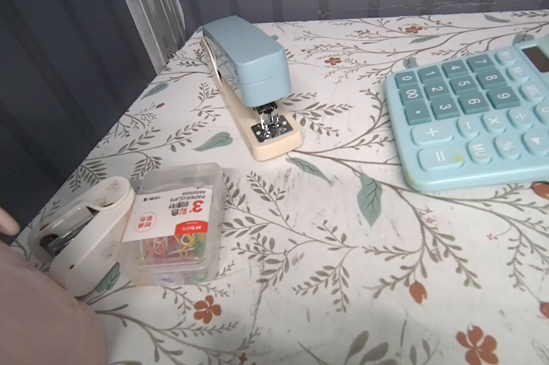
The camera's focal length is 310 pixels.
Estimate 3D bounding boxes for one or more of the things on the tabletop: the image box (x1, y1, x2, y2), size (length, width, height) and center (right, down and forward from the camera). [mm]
- clear paper clip box: [121, 163, 225, 286]; [68, 52, 27]; [-55, 24, 186] mm

